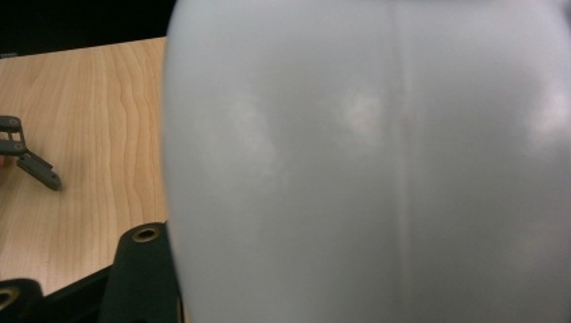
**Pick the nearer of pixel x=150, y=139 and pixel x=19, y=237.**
pixel x=19, y=237

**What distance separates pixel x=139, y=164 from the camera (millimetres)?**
about 296 mm

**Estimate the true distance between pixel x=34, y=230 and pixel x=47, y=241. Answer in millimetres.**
about 19 mm

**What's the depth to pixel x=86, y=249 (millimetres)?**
about 244 mm

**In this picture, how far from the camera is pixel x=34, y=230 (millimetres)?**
about 253 mm

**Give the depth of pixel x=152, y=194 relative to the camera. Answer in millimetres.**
about 276 mm

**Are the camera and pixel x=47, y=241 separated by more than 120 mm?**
yes

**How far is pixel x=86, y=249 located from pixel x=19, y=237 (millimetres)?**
about 61 mm

